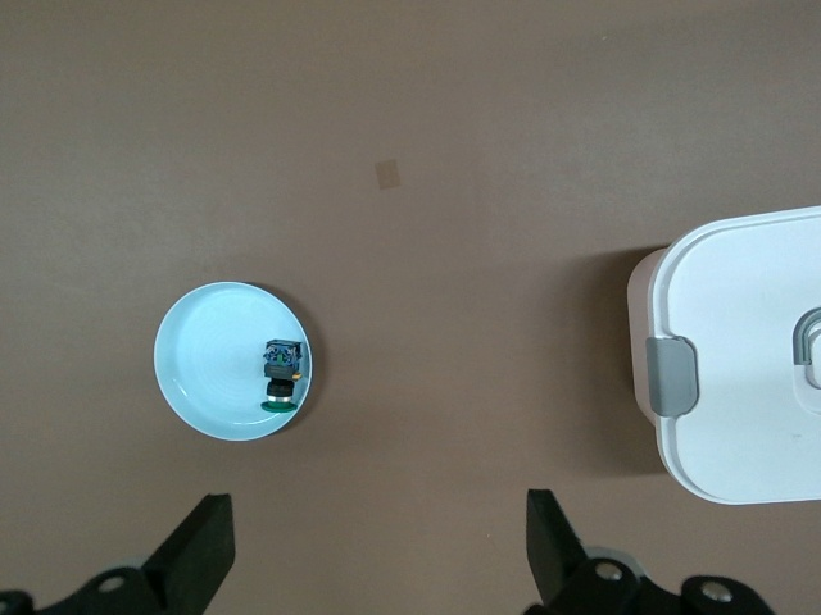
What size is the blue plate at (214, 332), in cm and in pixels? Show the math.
True span ≈ 18.3 cm
Opposite edges: (232, 282), (232, 440)
Apparent span = 440 - 282 = 158 px
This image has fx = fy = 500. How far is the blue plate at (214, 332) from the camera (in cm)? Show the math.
Distance = focal length × true span / apparent span = 500 × 18.3 / 158 = 57.9 cm
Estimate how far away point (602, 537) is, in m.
0.57
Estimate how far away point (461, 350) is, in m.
0.56
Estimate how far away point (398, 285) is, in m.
0.56
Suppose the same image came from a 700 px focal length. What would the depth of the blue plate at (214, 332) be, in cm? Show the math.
Distance = focal length × true span / apparent span = 700 × 18.3 / 158 = 81.1 cm
